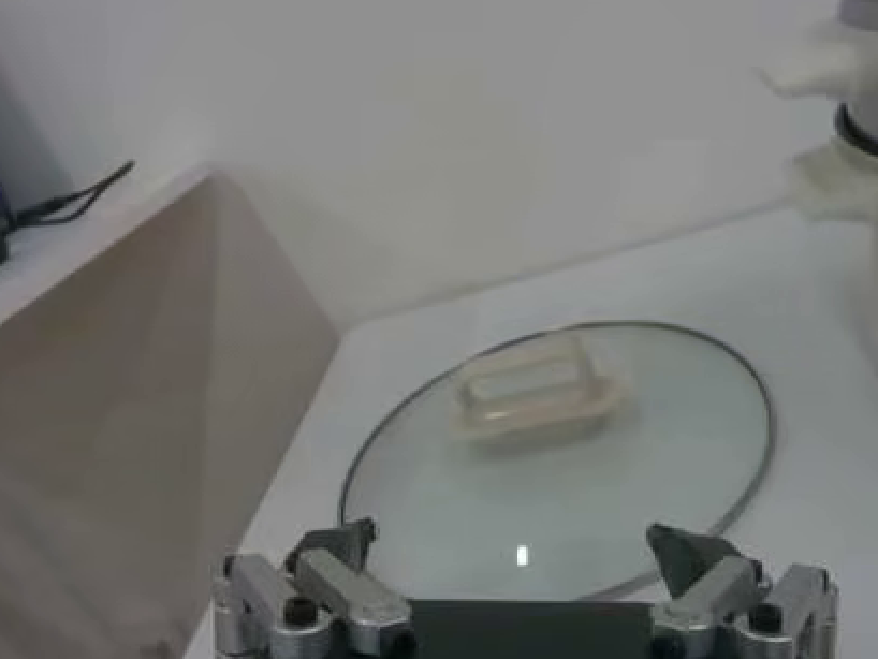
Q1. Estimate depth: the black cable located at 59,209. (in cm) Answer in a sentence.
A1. The distance between the lens and the black cable located at 59,209 is 65.1 cm.

